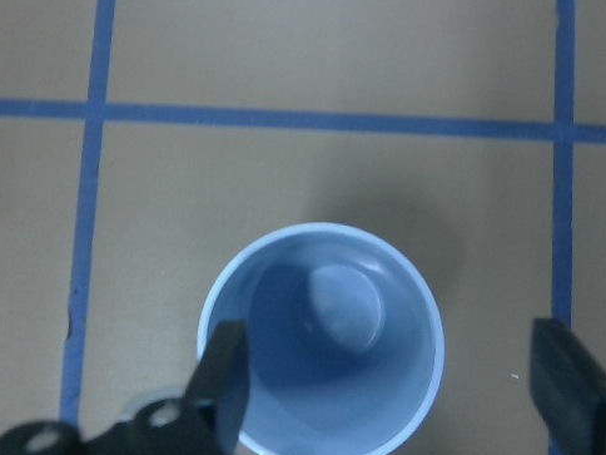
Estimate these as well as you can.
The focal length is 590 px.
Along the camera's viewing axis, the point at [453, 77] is 29 centimeters out.
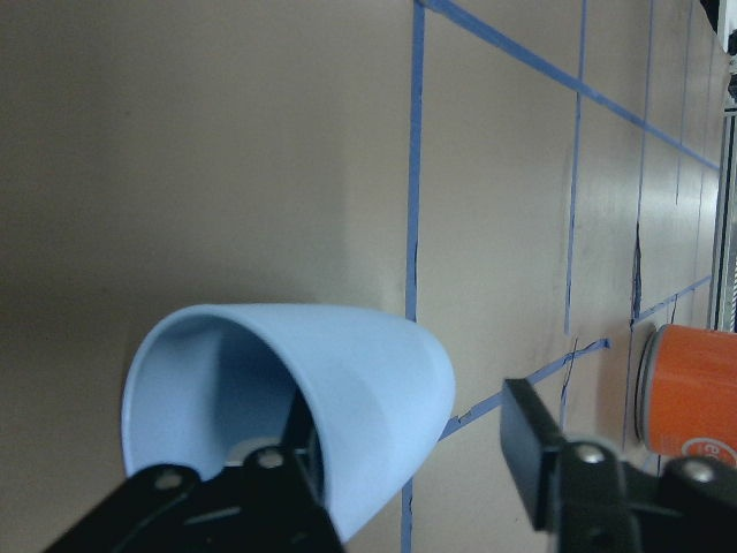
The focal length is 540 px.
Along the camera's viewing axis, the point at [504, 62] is 35 centimeters out.
